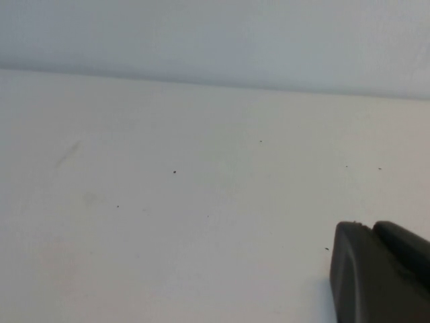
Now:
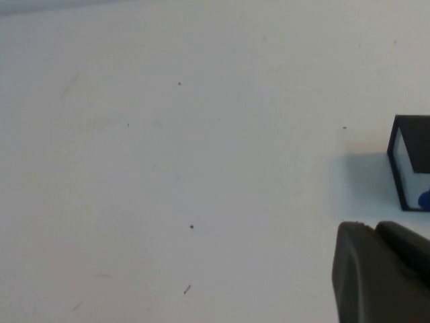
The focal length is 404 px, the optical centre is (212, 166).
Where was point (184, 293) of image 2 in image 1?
out of view
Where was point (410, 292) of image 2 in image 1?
on the gripper
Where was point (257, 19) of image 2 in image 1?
[255, 126]
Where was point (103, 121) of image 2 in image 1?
[93, 200]
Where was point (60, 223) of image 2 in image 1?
[28, 303]
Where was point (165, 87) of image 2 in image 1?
[160, 175]
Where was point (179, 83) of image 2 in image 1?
[174, 174]
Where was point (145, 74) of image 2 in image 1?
[142, 159]
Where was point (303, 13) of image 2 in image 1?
[297, 129]
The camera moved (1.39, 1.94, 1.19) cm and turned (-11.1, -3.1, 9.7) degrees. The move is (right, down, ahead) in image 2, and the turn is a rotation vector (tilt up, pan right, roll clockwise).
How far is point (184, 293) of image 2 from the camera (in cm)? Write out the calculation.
In image 1: out of view, so can't triangulate
Depth by eye ≈ 28.7 cm
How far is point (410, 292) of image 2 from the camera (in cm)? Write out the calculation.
In image 1: it moves with the camera, so can't triangulate
Depth by eye ≈ 7.7 cm
